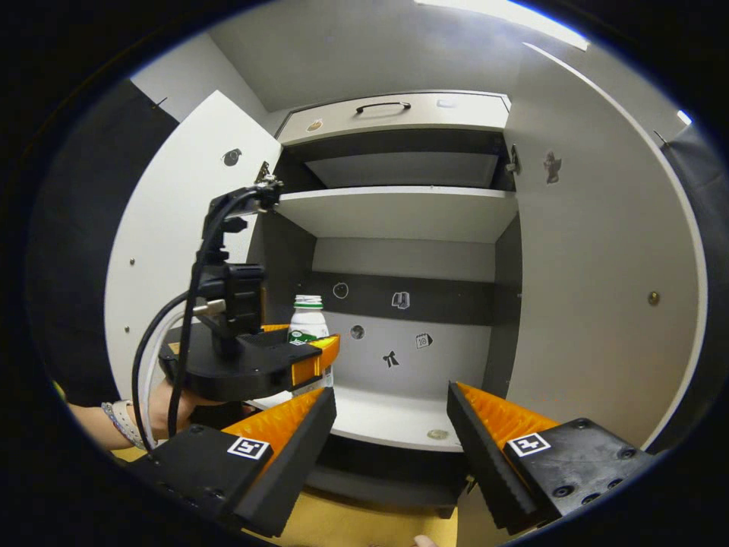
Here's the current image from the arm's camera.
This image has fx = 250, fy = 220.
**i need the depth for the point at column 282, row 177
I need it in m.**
The depth is 0.483 m.

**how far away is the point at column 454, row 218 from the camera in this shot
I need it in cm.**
That's 43.2 cm.

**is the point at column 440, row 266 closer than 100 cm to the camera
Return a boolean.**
True

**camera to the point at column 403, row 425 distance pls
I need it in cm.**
Its depth is about 34.9 cm.

